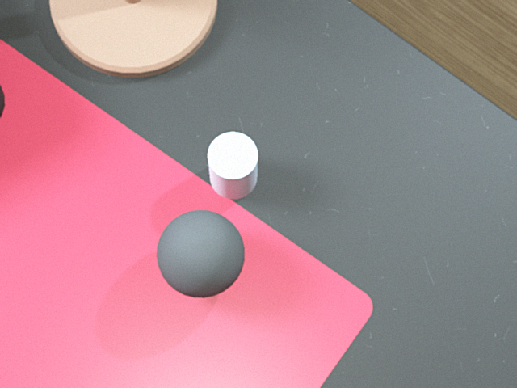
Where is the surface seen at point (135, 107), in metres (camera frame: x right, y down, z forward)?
(-0.086, -0.061, 0.775)

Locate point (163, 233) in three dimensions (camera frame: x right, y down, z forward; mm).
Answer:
(-60, 25, 704)

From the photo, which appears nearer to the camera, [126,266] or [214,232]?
[214,232]

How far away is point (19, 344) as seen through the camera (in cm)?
72.2

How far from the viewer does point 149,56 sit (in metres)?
0.772

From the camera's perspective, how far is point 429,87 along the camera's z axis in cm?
78.1

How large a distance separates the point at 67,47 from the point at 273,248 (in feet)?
0.670

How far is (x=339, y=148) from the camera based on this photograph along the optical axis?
76.7cm

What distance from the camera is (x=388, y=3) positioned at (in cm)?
179.4

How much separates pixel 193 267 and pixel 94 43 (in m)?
0.189

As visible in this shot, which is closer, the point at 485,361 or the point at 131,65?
the point at 485,361

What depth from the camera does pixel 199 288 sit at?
2.276ft

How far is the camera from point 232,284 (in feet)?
2.328

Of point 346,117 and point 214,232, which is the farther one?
point 346,117

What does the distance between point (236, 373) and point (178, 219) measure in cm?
10.7

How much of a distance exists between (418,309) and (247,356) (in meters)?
0.116

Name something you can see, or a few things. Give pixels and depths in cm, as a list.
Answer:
- cylinder (233, 165): 71.6 cm

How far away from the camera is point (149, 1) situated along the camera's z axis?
2.575 ft
